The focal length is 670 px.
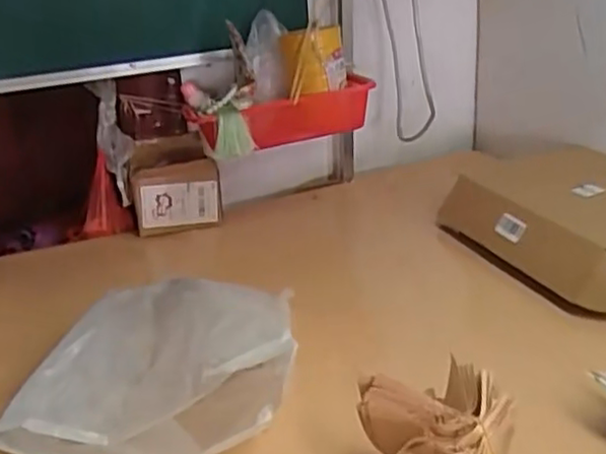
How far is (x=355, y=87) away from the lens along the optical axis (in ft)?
3.565

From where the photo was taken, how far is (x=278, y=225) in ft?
4.220

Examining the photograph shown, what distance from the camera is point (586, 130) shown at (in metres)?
1.234

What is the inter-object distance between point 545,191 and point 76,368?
862mm

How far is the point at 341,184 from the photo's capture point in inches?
52.57

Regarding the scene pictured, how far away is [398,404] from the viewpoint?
0.615 meters

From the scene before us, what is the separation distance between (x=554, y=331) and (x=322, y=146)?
24.30 inches

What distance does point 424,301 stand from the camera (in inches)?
45.18

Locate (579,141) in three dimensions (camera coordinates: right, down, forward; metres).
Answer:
(0.508, -0.158, 1.243)

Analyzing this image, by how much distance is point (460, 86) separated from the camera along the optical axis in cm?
145.0

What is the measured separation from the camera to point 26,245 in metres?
1.210

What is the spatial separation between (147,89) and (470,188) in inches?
23.17

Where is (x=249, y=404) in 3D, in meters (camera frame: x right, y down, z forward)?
(-0.059, 0.194, 0.746)

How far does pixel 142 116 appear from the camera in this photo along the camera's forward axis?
47.68 inches

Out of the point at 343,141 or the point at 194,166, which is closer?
the point at 194,166

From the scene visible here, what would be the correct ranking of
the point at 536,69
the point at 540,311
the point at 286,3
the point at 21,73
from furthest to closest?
the point at 536,69
the point at 286,3
the point at 21,73
the point at 540,311

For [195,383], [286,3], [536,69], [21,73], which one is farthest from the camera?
[536,69]

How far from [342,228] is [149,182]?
363 millimetres

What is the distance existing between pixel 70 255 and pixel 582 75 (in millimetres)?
990

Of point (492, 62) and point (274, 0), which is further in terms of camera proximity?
point (492, 62)

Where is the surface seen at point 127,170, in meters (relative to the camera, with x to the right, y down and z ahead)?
(-0.308, -0.101, 1.177)

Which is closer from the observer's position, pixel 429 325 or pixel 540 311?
pixel 540 311

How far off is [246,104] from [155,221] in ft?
0.891
